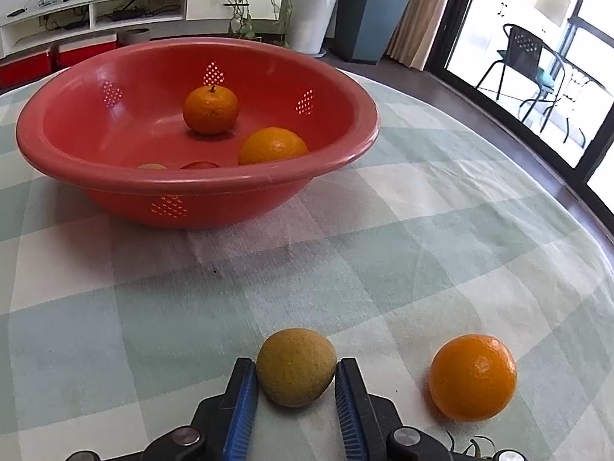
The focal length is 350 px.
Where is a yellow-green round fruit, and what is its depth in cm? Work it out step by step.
Location: (295, 364)
Endpoints: (296, 328), (296, 407)
Size in pixels = 407 - 328 = 79 px
Physical size ≈ 2.7 cm
Distance = focal length × physical size / size in pixels = 350 × 2.7 / 79 = 12.0 cm
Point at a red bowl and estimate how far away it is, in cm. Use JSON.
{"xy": [112, 115], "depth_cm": 19.7}
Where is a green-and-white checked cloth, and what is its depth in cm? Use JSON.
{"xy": [23, 328], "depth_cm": 11.7}
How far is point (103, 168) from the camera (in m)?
0.103
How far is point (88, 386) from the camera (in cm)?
11.2
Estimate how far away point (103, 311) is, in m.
0.132
